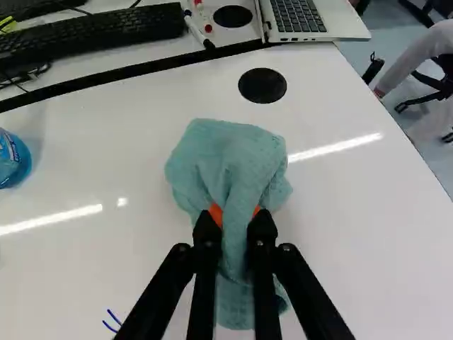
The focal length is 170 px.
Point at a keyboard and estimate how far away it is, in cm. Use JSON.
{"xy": [296, 15], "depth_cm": 36.5}
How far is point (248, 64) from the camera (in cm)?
33.8
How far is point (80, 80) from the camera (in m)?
0.32
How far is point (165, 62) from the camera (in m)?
0.34
